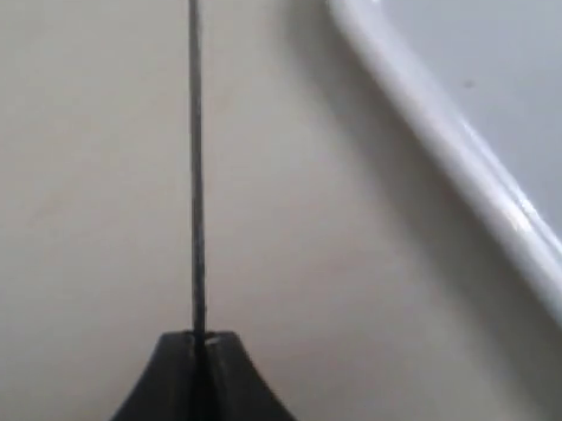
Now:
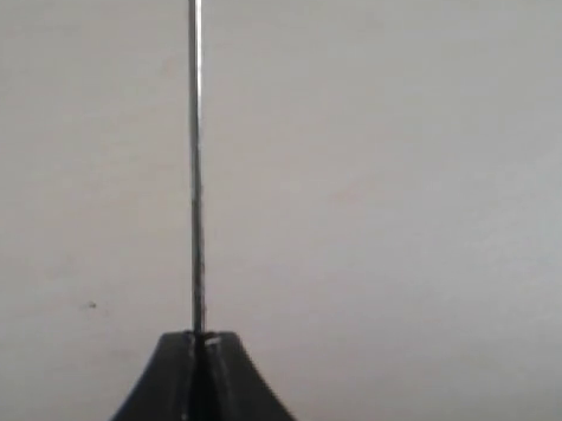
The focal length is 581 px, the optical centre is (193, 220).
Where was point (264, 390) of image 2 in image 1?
on the gripper
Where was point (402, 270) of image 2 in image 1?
[142, 258]
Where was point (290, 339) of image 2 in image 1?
[38, 363]
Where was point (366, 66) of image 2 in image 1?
[69, 59]
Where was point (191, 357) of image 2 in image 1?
on the gripper
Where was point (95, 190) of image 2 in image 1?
out of view
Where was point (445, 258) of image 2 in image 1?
[184, 233]
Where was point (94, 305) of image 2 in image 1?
out of view
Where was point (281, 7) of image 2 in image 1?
out of view
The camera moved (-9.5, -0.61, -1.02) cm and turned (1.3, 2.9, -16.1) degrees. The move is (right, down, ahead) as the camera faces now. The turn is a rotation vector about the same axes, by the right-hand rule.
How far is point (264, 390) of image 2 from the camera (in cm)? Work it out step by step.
In image 1: it moves with the camera, so can't triangulate
Depth by eye ≈ 9.1 cm
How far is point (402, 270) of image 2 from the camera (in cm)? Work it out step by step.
In image 1: (142, 258)
Lens distortion: small
With the camera's turn undone = (142, 258) rotated by (-1.3, -2.9, 16.1) degrees = (102, 251)
Shift in x = 102 - 402 = -300 px
Pixels from centre = 102 - 193 = -91 px
Depth = (focal length · move right - pixels from centre · move ahead) / shift = (581 · (-9.5) - (-91) · (-1.02)) / (-300) = (-5519.5 - 92.82) / (-300) = -5612.32 / (-300) = 18.7 cm
